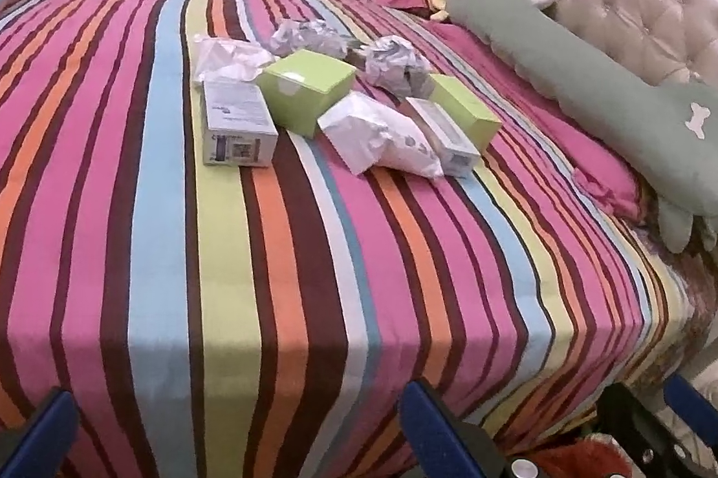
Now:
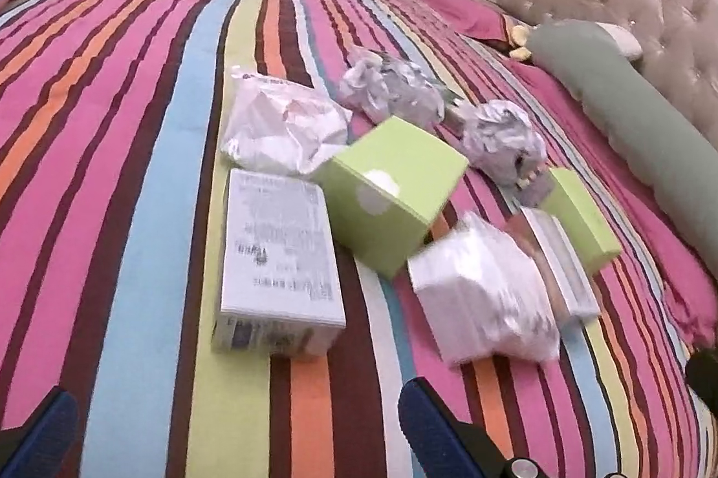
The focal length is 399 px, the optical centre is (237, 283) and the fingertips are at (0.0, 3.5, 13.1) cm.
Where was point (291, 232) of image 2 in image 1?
[241, 102]
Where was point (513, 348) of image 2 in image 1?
[395, 156]
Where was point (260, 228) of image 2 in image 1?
[223, 101]
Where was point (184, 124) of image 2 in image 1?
[166, 73]
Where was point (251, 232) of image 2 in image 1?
[219, 102]
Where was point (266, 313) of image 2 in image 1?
[233, 129]
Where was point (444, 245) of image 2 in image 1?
[337, 104]
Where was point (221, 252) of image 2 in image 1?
[203, 123]
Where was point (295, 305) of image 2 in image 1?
[248, 126]
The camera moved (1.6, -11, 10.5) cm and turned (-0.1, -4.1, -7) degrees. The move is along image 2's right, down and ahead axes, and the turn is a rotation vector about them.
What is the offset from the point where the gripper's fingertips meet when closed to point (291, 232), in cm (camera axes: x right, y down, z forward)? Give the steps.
Same point in image 1: (241, 102)
Lens distortion: too large to triangulate
Estimated depth ≈ 16.5 cm
Right of the camera = (x - centre x) * depth / focal length = (291 - 237) * 16.5 / 399 = 2.2 cm
Down from the camera = (y - centre y) * depth / focal length = (232 - 283) * 16.5 / 399 = -2.1 cm
From the fingertips = (right, down, depth) - fingertips = (2.2, -2.1, 16.5) - (0.0, 3.5, 13.1) = (2.2, -5.6, 3.4) cm
Between the fingers? no
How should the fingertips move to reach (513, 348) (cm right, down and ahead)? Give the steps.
Same point in image 1: (395, 156)
Lens distortion: too large to triangulate
Estimated depth ≈ 15.4 cm
Right of the camera ≈ 13.1 cm
Down from the camera ≈ 3.1 cm
From the fingertips = (right, down, depth) - fingertips = (13.1, 3.1, 15.4) - (0.0, 3.5, 13.1) = (13.1, -0.4, 2.3) cm
Between the fingers? no
